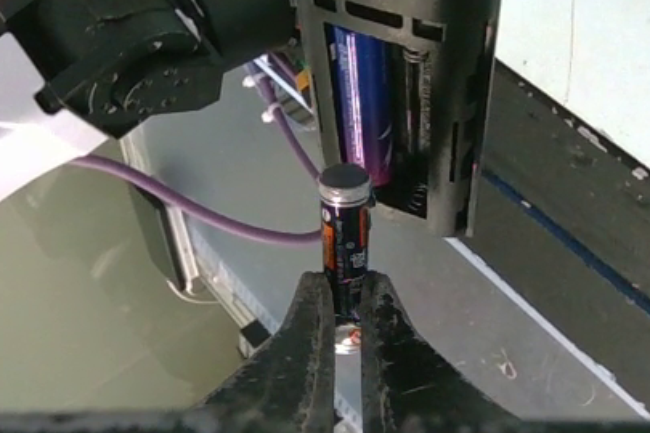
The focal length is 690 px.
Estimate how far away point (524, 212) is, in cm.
34.2
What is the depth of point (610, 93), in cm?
27.4
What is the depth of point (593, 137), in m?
0.29
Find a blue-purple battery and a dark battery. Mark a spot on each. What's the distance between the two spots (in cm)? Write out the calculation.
Blue-purple battery: at (361, 55), depth ≈ 12.6 cm
Dark battery: at (342, 183), depth ≈ 13.2 cm
Offset across the image ≈ 2.3 cm
Depth offset = 13.2 - 12.6 = 0.6 cm
Distance = √(offset across the image² + depth offset²) = √(2.3² + 0.6²) = 2.4 cm
